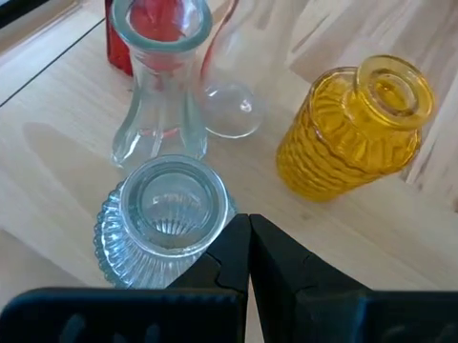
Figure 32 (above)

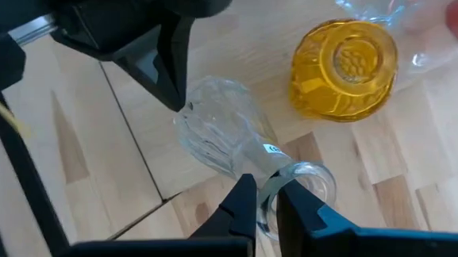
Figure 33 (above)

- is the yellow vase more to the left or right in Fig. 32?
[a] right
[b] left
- a
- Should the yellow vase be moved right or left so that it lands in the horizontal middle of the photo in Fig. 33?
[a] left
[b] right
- a
